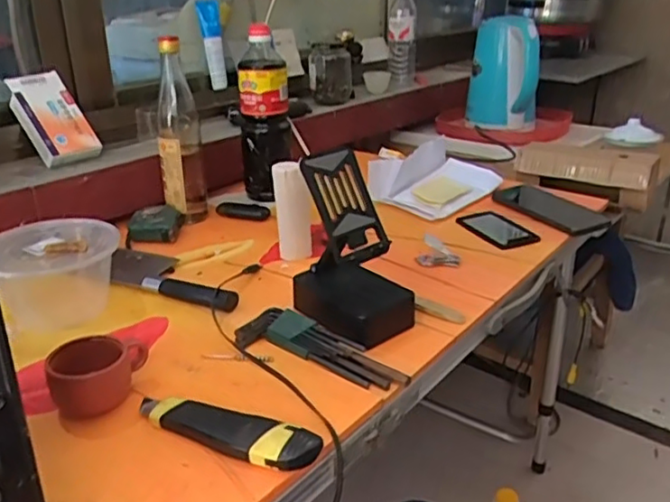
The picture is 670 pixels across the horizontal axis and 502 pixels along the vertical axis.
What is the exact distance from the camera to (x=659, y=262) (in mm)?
1773

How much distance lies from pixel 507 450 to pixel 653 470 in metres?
0.267

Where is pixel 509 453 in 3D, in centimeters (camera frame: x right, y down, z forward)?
(32.5, 37.8, 115.3)

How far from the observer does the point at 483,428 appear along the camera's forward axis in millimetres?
1185

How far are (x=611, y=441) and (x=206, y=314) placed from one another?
0.929 meters

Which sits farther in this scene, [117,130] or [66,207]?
[117,130]

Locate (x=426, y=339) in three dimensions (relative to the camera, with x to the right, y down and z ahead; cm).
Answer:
(9.1, 8.8, 60.8)

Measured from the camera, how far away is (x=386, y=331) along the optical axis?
60.3cm

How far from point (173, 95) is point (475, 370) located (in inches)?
35.25

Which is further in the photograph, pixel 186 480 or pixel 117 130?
pixel 117 130

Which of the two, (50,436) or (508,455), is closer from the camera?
(50,436)

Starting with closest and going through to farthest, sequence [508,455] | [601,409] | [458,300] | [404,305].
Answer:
[404,305] → [458,300] → [508,455] → [601,409]

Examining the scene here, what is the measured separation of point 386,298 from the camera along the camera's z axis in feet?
1.986

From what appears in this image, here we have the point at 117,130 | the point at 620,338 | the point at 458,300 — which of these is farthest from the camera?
the point at 620,338

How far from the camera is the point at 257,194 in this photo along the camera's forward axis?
98.9cm

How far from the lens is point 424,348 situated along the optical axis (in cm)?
59.2

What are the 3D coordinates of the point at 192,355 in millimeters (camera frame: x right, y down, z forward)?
(-134, 99, 578)

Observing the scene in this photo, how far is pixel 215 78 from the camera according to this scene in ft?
3.584

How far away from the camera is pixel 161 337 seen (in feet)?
2.018

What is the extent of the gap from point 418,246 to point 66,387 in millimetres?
444

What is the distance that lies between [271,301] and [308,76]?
2.135 feet

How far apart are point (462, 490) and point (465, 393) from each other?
210 mm

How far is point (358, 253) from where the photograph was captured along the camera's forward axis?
2.009 ft
